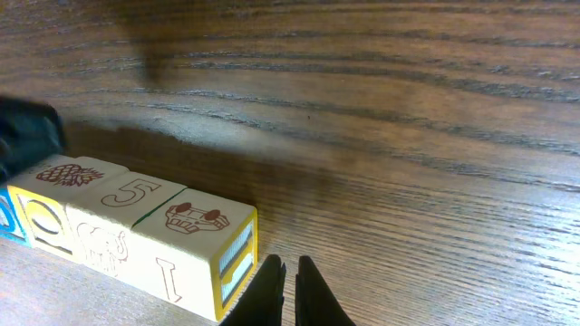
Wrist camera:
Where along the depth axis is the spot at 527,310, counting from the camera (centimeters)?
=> It's 8.6 cm away.
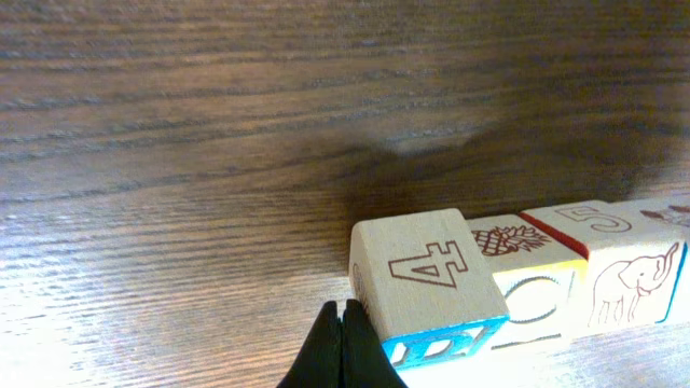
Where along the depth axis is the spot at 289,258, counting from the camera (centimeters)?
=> It's 10.5 cm away.
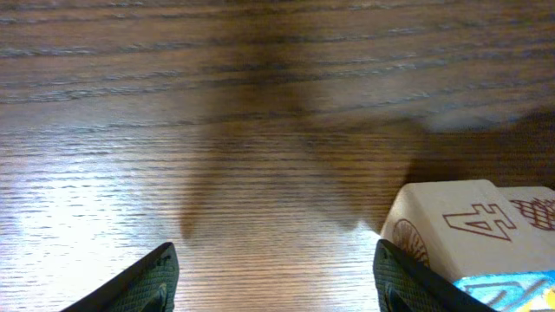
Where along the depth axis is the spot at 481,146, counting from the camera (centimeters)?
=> It's 9.3 cm away.
